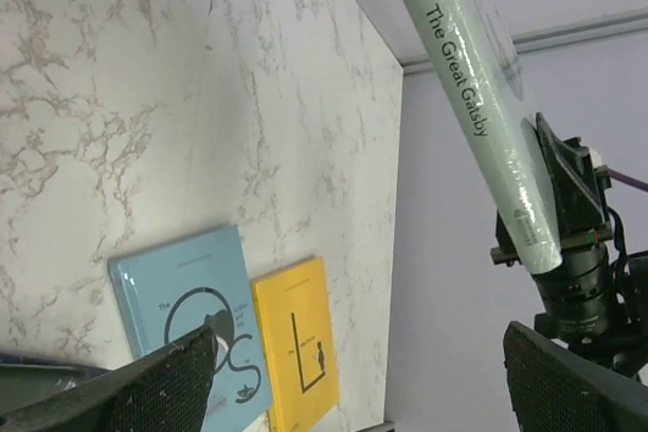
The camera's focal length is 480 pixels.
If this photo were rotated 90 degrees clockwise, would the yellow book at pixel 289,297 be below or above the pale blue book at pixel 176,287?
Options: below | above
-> below
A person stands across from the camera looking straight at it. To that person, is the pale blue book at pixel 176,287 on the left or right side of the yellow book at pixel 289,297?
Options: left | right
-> right
